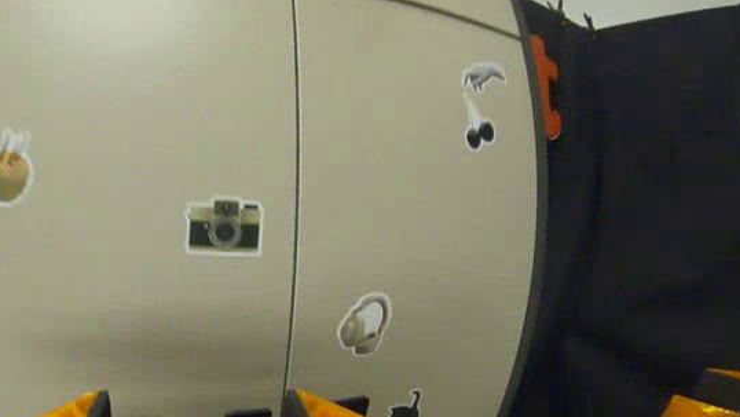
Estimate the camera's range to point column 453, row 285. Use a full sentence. The depth of point column 453, row 285 is 33.8 cm.
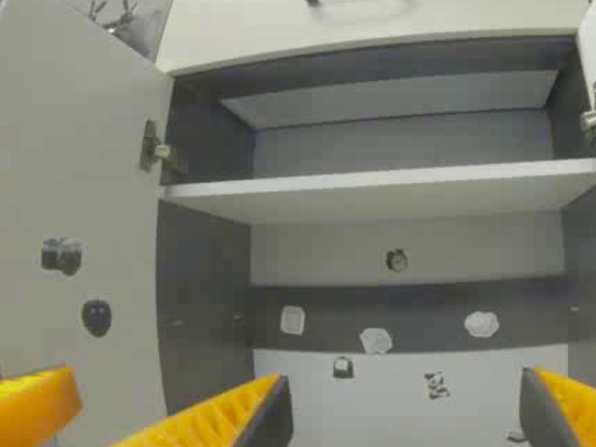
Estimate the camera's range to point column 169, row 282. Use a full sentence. The depth of point column 169, row 282 is 52.5 cm.
